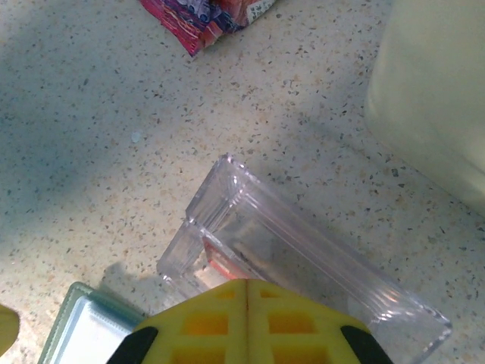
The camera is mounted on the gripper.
Question: Camera stays still; the tall peach slotted block located at [432, 91] moves. Right or left to be horizontally centred?
Answer: left

Question: The purple-red snack packet located at [208, 17] stays where it is. Does the tall peach slotted block located at [432, 91] need to move up or down in the image to get there?
Answer: up

Question: Destination is the purple-red snack packet located at [208, 17]. Moving the tall peach slotted block located at [432, 91] there: closer to the camera or farther from the camera?
Answer: farther

Question: Does the purple-red snack packet located at [208, 17] appear to the left or to the right of the tall peach slotted block located at [432, 91] in the frame?
Answer: left

